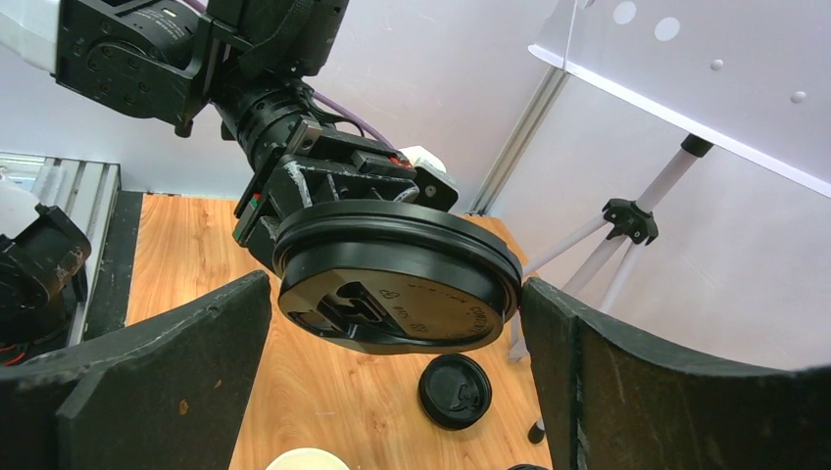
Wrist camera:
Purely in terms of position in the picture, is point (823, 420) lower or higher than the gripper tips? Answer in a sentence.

In the picture, point (823, 420) appears lower than the gripper tips.

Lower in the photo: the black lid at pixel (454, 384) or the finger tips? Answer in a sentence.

The black lid at pixel (454, 384) is lower in the photo.

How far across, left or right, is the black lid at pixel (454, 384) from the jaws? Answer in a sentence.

The sideways correction needed to align the end effector with the black lid at pixel (454, 384) is 6.1 centimetres to the right.

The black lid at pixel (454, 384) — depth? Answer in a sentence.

The estimated depth of the black lid at pixel (454, 384) from the camera is 54.8 centimetres.

